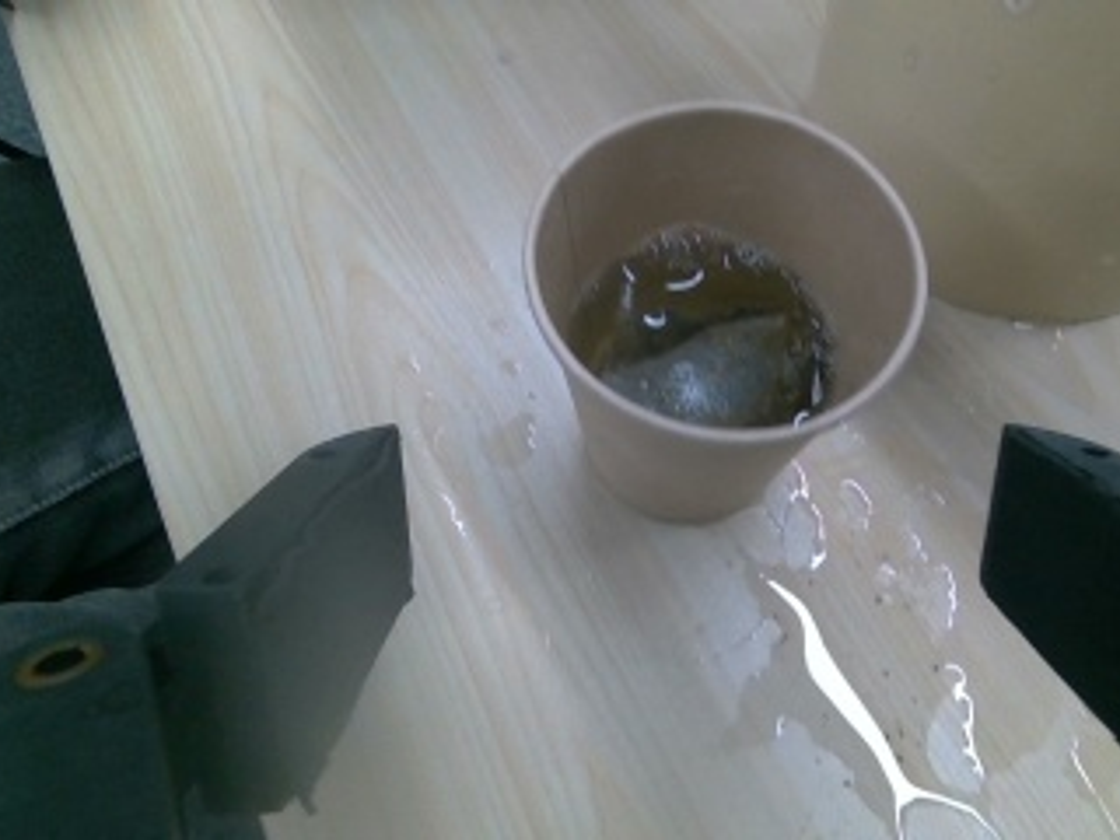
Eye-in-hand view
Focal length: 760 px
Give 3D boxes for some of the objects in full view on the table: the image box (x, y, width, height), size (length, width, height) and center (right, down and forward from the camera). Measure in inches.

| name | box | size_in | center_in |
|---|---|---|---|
| beige paper cup | [525, 105, 403, 417] | [2.9, 2.8, 3.1] | [1.3, -0.6, 6.9] |

